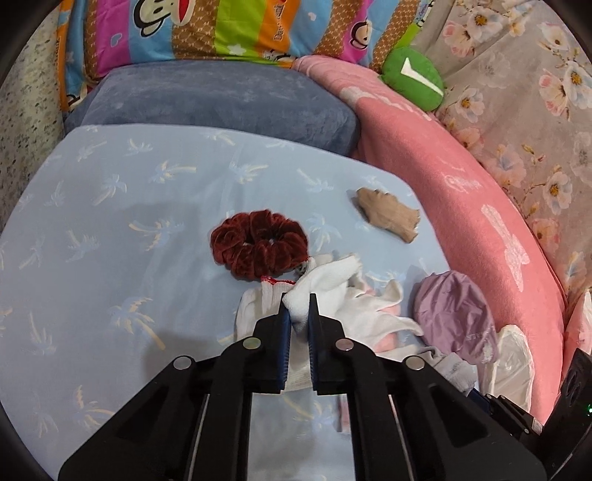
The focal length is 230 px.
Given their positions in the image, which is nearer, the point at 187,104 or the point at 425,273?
the point at 425,273

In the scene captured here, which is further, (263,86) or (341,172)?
(263,86)

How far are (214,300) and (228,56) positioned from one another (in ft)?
2.58

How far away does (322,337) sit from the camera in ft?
0.28

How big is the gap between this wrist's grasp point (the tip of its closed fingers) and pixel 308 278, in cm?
1.9

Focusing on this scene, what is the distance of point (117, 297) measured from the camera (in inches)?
5.39

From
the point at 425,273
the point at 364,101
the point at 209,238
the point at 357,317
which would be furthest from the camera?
the point at 364,101

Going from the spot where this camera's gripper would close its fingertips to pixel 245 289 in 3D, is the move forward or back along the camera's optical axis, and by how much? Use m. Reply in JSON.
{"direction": "forward", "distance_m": 0.054}

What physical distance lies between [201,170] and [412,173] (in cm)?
43.9

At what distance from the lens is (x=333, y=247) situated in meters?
0.24

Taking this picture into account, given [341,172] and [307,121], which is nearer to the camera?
[341,172]

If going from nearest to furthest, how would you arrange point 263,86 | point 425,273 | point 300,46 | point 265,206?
point 265,206 < point 425,273 < point 263,86 < point 300,46

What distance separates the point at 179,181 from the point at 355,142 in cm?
54.6

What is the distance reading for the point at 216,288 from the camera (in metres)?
0.18

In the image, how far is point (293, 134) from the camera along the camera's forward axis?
1.679 ft

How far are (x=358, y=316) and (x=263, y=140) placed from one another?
27.4 cm

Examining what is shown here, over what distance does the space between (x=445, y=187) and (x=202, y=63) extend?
75.6cm

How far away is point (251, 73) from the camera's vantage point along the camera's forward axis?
1.773 feet

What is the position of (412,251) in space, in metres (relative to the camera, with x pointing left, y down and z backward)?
(-0.154, 0.013, -0.290)

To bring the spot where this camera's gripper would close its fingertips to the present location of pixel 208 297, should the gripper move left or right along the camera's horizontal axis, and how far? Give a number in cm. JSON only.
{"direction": "left", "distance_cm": 7.4}

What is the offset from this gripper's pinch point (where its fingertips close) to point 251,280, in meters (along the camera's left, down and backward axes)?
(0.043, -0.002, -0.060)

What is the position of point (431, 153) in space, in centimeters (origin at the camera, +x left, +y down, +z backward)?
(-30.8, -20.9, -44.5)

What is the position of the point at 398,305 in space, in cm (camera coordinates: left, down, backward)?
(-9.0, 5.9, -19.3)

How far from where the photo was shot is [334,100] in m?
0.57

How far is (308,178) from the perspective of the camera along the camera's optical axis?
0.29m

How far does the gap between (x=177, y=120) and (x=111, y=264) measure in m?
0.31

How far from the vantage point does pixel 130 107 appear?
27.5 cm
